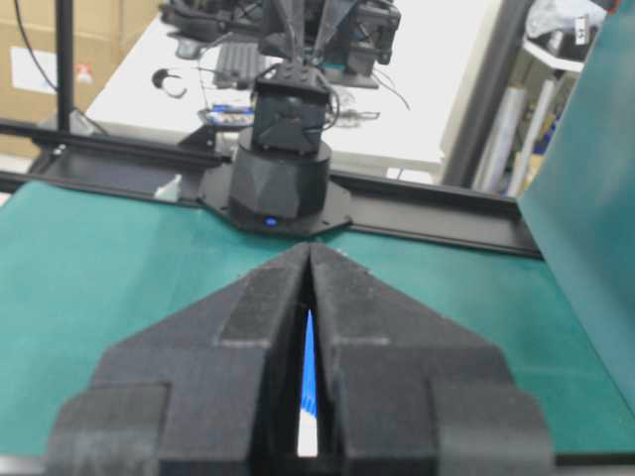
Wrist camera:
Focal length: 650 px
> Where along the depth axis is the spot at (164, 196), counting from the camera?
79.3 cm
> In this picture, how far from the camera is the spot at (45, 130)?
89.5 cm
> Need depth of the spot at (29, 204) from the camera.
76.2 cm
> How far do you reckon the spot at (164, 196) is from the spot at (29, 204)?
15.6 cm
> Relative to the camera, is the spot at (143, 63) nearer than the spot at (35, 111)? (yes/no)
yes
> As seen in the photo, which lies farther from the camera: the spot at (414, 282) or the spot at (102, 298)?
the spot at (414, 282)
